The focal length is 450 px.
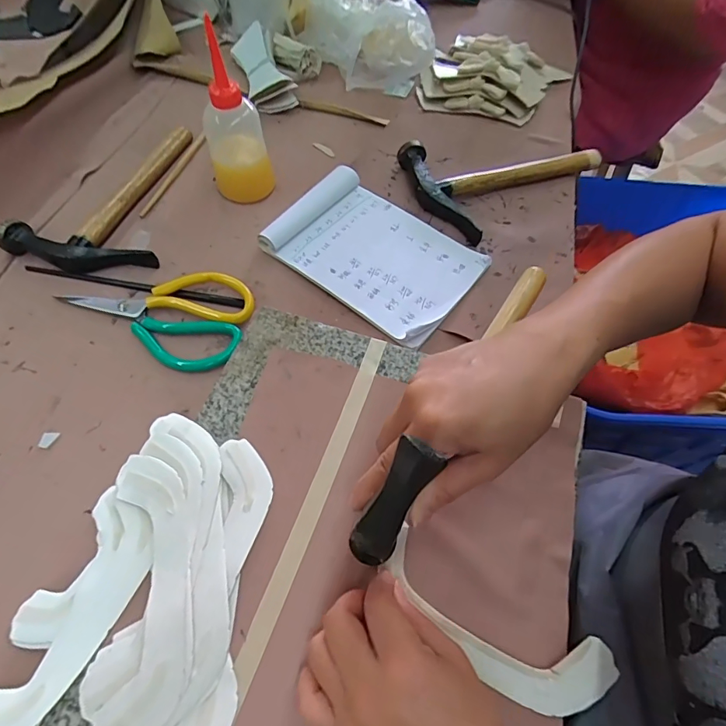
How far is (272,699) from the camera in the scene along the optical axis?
273mm

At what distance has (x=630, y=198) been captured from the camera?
883mm

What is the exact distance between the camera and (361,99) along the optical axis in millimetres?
604

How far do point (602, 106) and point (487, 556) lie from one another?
3.143 ft

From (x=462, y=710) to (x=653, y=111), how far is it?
108.6 cm

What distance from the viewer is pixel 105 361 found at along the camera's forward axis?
409 millimetres

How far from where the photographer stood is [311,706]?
24.3 cm

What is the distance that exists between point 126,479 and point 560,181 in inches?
21.94

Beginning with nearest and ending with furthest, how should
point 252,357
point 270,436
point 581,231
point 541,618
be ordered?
1. point 541,618
2. point 270,436
3. point 252,357
4. point 581,231

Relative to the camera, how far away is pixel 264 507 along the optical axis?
1.053ft

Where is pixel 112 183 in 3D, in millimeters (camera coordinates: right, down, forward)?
(-310, -222, 554)

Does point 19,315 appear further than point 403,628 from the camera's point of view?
Yes

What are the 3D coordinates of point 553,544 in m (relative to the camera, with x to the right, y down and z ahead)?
(0.133, 0.127, 0.315)

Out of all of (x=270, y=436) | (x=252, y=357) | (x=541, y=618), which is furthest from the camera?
(x=252, y=357)

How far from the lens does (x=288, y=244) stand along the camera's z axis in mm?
465

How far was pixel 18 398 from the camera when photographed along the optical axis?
38.9cm

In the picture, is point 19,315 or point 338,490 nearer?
point 338,490

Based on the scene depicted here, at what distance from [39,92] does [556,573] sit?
2.280 feet

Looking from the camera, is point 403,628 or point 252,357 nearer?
point 403,628

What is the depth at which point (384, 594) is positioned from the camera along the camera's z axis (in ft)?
0.855

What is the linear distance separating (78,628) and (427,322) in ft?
1.140

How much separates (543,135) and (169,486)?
59.9 cm

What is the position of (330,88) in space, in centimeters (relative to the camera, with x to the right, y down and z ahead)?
(-4.5, -38.1, 62.1)
